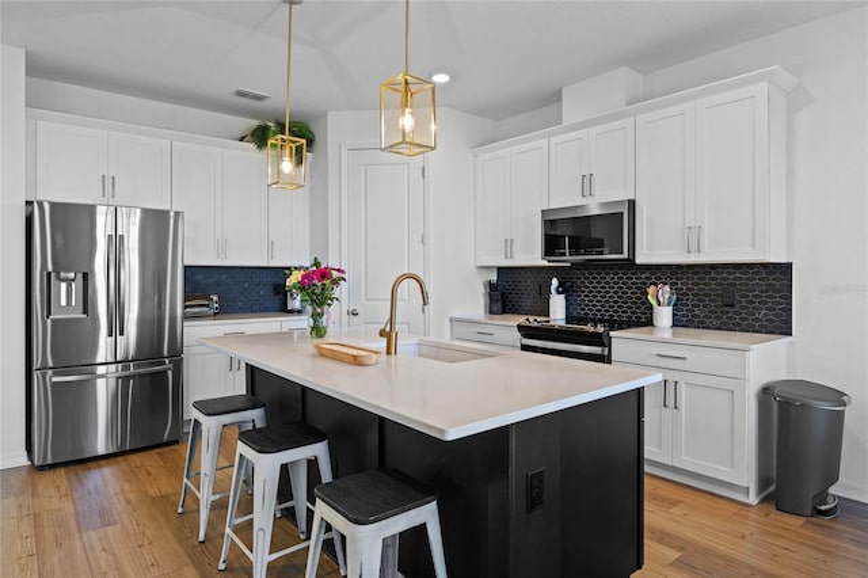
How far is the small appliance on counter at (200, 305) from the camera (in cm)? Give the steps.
Edges: (184, 305), (220, 305)
True size: about 29.7 cm
Size in pixels = 220 - 184 = 36 px
Focal length: about 540 px
Depth = focal length * true size / size in pixels = 540 * 29.7 / 36 = 445.5 cm
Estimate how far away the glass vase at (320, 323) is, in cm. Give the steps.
Edges: (318, 307), (318, 338)
True size: about 17.9 cm
Size in pixels = 338 - 307 = 31 px
Depth = focal length * true size / size in pixels = 540 * 17.9 / 31 = 311.8 cm
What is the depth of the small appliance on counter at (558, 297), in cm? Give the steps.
Edges: (557, 278), (557, 323)
True size: about 36.5 cm
Size in pixels = 323 - 278 = 45 px
Depth = focal length * true size / size in pixels = 540 * 36.5 / 45 = 438.0 cm
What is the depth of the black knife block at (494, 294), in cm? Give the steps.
Edges: (494, 279), (496, 314)
True size: about 32.8 cm
Size in pixels = sqrt((496 - 494)^2 + (314 - 279)^2) = 35 px
Depth = focal length * true size / size in pixels = 540 * 32.8 / 35 = 506.1 cm
